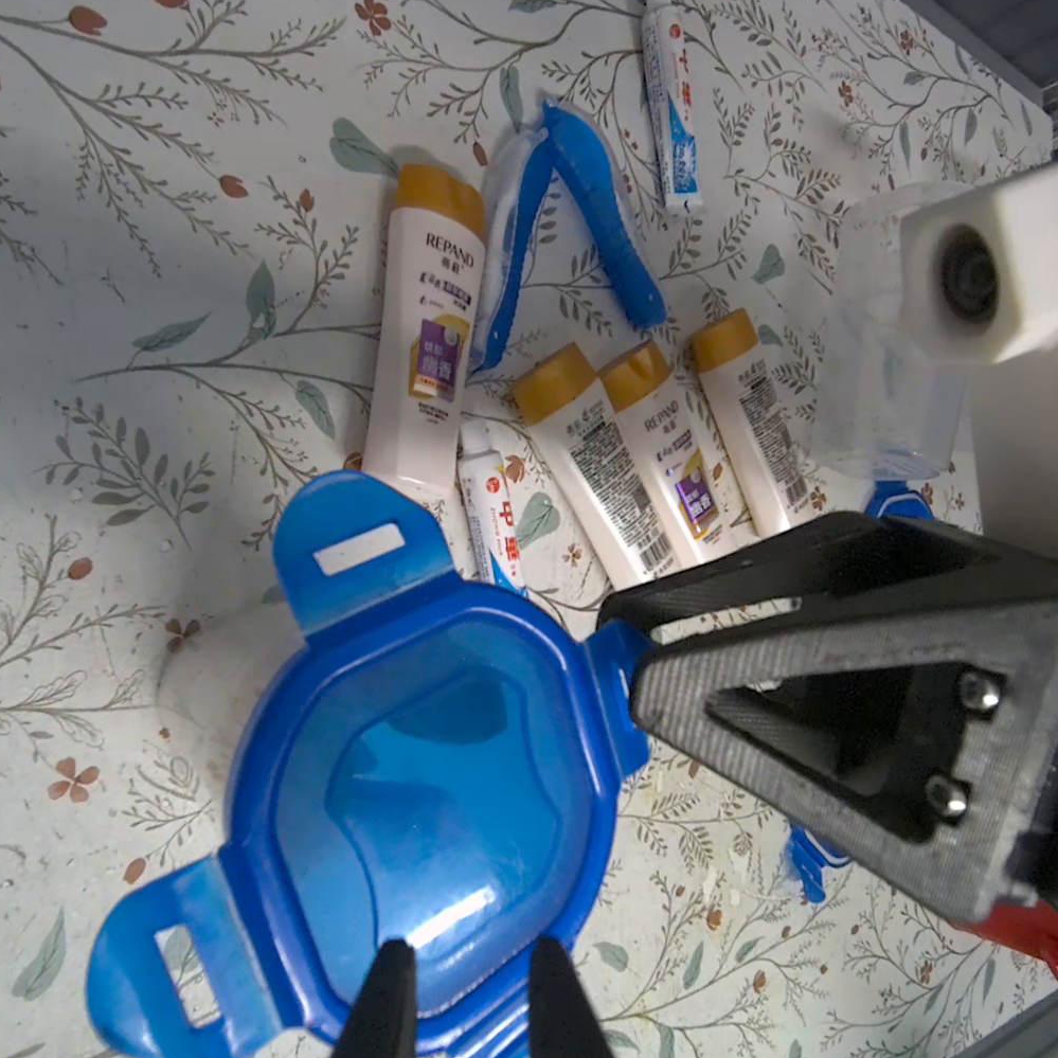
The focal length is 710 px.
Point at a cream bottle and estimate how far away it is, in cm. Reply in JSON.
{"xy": [560, 395], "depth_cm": 30.8}
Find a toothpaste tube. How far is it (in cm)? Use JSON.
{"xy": [666, 55], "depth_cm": 35.1}
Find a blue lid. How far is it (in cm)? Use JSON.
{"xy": [440, 752], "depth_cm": 12.9}
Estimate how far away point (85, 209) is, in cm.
23.3
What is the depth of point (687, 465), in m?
0.341
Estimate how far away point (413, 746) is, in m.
0.127
